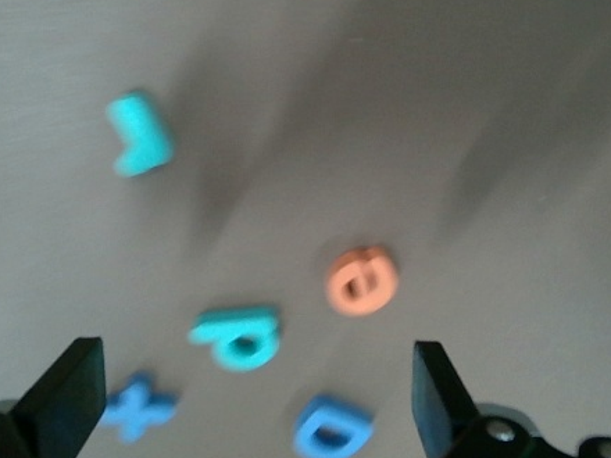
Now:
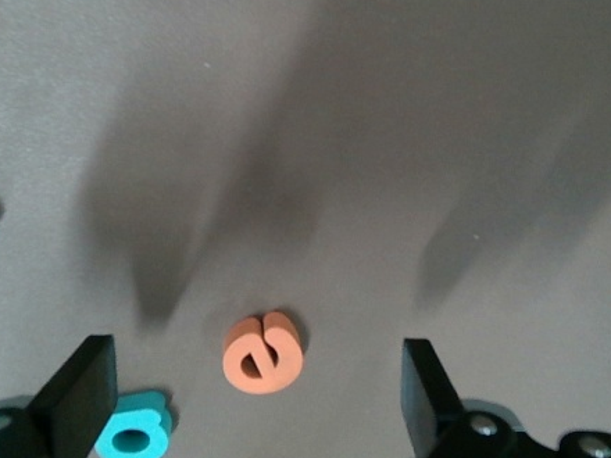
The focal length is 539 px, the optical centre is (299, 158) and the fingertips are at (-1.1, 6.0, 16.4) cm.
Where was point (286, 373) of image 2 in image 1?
[381, 296]
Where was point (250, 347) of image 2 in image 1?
[354, 273]
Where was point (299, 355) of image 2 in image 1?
[393, 282]
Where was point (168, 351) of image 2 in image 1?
[283, 272]
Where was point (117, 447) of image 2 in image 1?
[232, 351]
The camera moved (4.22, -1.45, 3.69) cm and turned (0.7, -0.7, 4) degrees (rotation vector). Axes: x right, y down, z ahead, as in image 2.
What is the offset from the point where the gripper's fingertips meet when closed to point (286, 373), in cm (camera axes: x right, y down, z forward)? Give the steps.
Same point in image 1: (381, 296)
Lens distortion: small
With the camera's turn undone = (381, 296) rotated by (-0.7, 0.7, -4) degrees = (398, 297)
Parallax in x = 398 - 286 = 112 px
Pixels from centre = 398 - 299 = 99 px
Depth = (focal length × move right - pixels from centre × move ahead) / parallax = (539 × 4.22 - 99 × 3.69) / 112 = (2274.58 - 365.31) / 112 = 1909.27 / 112 = 17.0 cm
Right of the camera = (x - centre x) × depth / focal length = (286 - 299) × 17.0 / 539 = -0.4 cm
Down from the camera = (y - centre y) × depth / focal length = (373 - 158) × 17.0 / 539 = 6.8 cm
From the fingertips = (right, down, depth) - fingertips = (-0.4, 6.8, 17.0) - (-1.1, 6.0, 16.4) = (0.7, 0.8, 0.6) cm
Would closing now pinch that exact spot? maybe
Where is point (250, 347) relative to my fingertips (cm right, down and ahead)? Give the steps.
Same point in image 1: (354, 273)
Lens distortion: small
With the camera's turn undone = (354, 273) rotated by (-0.7, 0.7, -4) degrees = (369, 276)
Parallax in x = 369 - 250 = 119 px
Pixels from centre = 369 - 299 = 70 px
Depth = (focal length × move right - pixels from centre × move ahead) / parallax = (539 × 4.22 - 70 × 3.69) / 119 = (2274.58 - 258.3) / 119 = 2016.28 / 119 = 16.9 cm
Right of the camera = (x - centre x) × depth / focal length = (250 - 299) × 16.9 / 539 = -1.5 cm
Down from the camera = (y - centre y) × depth / focal length = (347 - 158) × 16.9 / 539 = 5.9 cm
From the fingertips = (right, down, depth) - fingertips = (-1.5, 5.9, 16.9) - (-1.1, 6.0, 16.4) = (-0.4, -0.1, 0.5) cm
Would closing now pinch that exact spot? maybe
